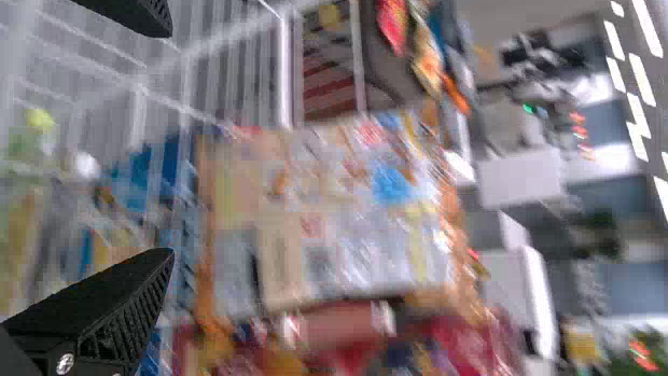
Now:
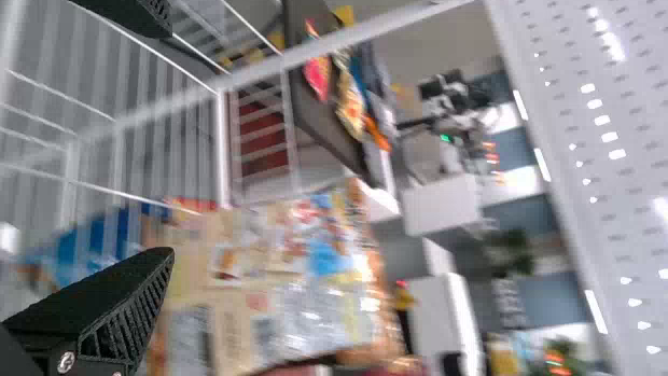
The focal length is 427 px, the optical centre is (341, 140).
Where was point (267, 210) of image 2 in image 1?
[327, 131]
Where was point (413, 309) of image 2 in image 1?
[483, 282]
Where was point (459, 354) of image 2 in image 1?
[532, 331]
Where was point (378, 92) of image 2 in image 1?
[458, 48]
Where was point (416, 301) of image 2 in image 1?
[487, 273]
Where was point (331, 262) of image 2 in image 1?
[397, 190]
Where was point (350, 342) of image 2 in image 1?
[418, 280]
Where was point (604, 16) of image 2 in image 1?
out of view
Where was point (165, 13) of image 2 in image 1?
on the gripper
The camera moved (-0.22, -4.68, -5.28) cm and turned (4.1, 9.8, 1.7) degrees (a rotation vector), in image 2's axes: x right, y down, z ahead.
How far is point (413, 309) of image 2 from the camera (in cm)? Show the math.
Same point in image 1: (483, 282)
Lens distortion: small
Without the rotation = (483, 282) rotated by (-4.1, -9.8, -1.7) degrees = (413, 307)
Parallax in y = 307 - 309 = -2 px, too small to triangulate
Depth: about 321.2 cm
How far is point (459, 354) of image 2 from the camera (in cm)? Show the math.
Same point in image 1: (532, 331)
Lens distortion: small
Without the rotation = (532, 331) rotated by (-4.1, -9.8, -1.7) degrees = (460, 351)
Parallax in y = 351 - 354 = -3 px, too small to triangulate
Depth: about 294.1 cm
